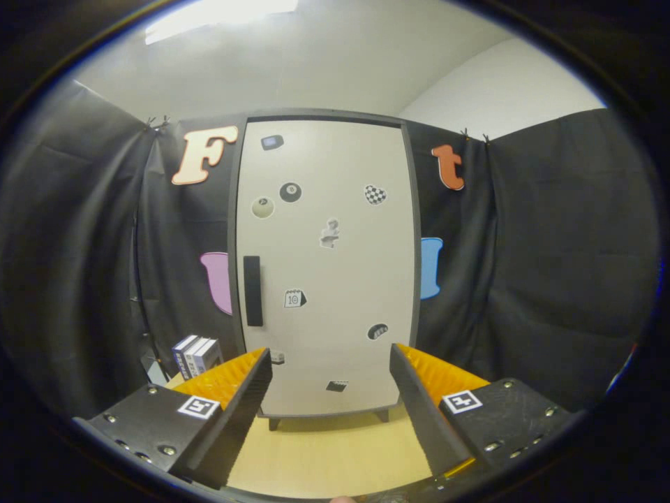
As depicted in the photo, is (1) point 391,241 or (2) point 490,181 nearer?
(1) point 391,241

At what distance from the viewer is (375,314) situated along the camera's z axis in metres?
0.440

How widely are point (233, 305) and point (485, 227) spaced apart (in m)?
1.085

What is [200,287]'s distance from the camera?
78.3cm

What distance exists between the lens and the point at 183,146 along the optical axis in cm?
76.1

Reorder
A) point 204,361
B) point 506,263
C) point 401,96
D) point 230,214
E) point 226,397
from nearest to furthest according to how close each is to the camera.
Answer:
1. point 226,397
2. point 230,214
3. point 204,361
4. point 506,263
5. point 401,96

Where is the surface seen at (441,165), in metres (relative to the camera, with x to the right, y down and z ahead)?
(0.500, -0.466, 0.926)

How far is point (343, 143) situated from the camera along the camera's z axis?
43.1 cm

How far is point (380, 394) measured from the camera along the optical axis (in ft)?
1.490

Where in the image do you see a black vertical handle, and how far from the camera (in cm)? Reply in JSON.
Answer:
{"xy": [252, 290], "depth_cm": 38.9}

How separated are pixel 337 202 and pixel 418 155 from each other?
2.375 ft

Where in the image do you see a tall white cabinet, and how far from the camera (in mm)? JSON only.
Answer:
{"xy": [326, 265], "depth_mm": 424}

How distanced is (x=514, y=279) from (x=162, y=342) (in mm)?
1631

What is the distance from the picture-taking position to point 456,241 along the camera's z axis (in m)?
0.953

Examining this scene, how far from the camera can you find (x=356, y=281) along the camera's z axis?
1.419ft

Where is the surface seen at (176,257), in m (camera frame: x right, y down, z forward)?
(-0.638, 0.020, 0.767)

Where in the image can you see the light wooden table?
(326, 447)

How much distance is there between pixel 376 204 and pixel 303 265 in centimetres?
19.6

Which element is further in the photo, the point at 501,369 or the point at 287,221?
the point at 501,369

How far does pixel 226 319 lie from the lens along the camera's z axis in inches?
31.36
